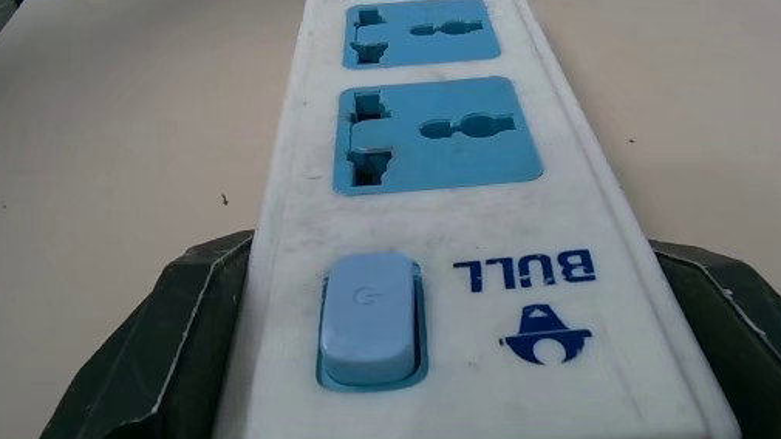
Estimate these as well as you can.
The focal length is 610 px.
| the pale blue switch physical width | 1.0 centimetres |
